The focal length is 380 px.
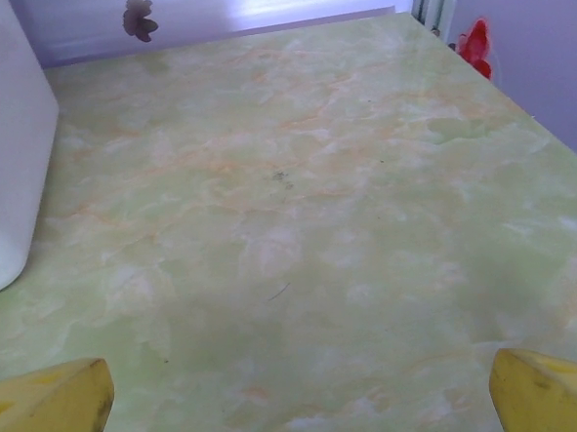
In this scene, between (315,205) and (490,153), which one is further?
(490,153)

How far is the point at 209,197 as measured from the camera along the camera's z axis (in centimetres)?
23.4

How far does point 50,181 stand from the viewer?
252mm

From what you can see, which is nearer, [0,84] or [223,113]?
[0,84]

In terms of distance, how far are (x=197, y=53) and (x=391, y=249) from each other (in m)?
0.284

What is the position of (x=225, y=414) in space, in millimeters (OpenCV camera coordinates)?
(-25, 79, 149)

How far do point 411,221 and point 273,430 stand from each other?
0.128 meters

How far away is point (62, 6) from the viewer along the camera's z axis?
35.8cm

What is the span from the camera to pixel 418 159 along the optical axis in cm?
24.7

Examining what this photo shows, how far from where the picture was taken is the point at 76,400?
0.081 m

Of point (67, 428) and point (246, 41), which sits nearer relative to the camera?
point (67, 428)

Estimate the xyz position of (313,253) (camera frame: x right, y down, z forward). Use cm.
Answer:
(1.3, 2.0, 20.1)

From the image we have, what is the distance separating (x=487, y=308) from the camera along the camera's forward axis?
173mm

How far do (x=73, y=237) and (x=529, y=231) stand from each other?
0.834ft

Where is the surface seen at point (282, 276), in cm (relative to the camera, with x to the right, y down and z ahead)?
(-0.3, 3.1, 19.2)

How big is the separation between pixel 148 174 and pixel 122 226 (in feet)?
0.152

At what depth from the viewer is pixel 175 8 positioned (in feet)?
1.233

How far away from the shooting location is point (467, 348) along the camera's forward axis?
0.528ft

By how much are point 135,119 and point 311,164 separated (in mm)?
149

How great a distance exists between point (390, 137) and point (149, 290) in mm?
183

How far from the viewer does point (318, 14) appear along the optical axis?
410mm

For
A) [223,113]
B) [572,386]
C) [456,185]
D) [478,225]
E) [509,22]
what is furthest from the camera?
[509,22]

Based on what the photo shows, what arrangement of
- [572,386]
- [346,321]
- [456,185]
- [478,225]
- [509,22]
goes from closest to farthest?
[572,386] < [346,321] < [478,225] < [456,185] < [509,22]
